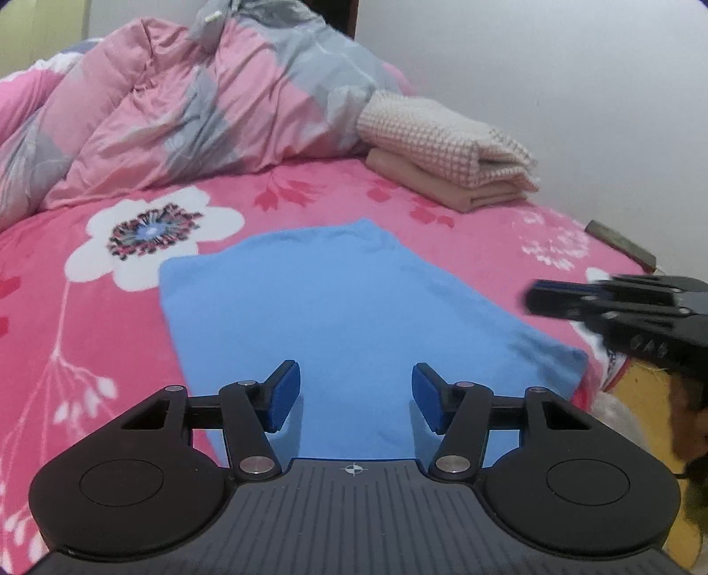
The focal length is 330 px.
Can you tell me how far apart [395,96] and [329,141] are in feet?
0.566

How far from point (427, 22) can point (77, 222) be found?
1.680 meters

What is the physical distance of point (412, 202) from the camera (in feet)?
1.621

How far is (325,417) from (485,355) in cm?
11.7

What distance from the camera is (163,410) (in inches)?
3.05

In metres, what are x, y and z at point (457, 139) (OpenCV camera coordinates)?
(0.146, -0.222, 0.435)

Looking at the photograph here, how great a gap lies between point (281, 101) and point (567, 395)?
0.612 meters

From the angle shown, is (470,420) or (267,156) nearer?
(470,420)

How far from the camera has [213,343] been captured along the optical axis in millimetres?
197

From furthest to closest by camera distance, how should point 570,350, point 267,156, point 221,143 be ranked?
point 267,156
point 221,143
point 570,350

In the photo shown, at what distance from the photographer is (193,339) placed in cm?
19.7

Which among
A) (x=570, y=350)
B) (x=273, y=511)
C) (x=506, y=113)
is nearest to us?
(x=273, y=511)

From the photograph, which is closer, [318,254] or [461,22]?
[318,254]

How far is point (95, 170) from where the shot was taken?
408mm

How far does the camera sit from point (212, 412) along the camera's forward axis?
0.279 feet

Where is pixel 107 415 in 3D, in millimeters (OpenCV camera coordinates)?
(-153, 76, 151)

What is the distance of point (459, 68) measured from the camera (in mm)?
1210

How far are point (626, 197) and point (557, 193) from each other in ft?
0.959

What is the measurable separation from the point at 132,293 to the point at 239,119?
36.1 centimetres

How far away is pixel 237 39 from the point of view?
20.25 inches

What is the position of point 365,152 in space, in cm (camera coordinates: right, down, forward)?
(1.8, -29.2, 65.8)

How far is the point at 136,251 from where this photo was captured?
308mm
